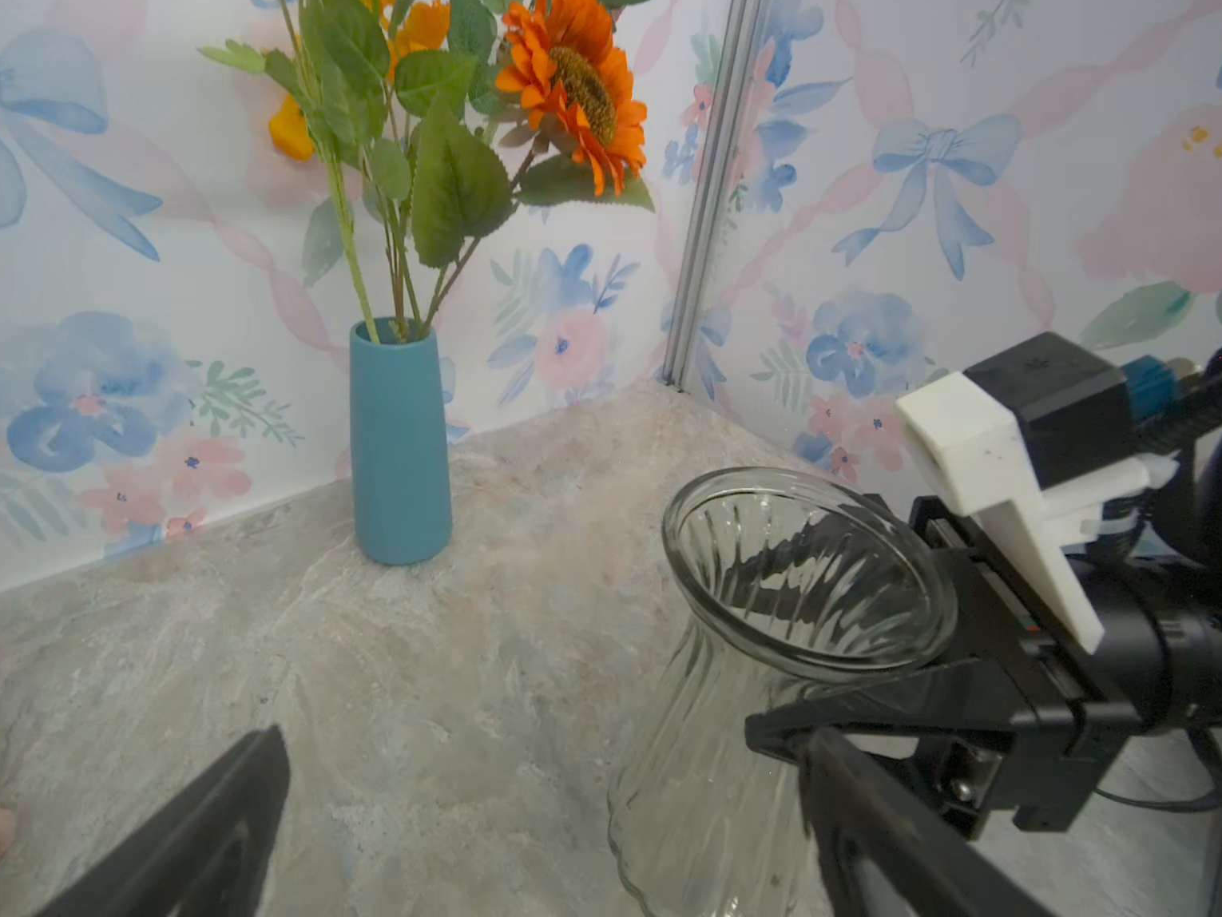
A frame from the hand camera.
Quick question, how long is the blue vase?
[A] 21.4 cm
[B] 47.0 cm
[A]
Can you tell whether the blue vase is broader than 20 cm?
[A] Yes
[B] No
[B]
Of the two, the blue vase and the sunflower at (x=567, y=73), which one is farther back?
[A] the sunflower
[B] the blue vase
[B]
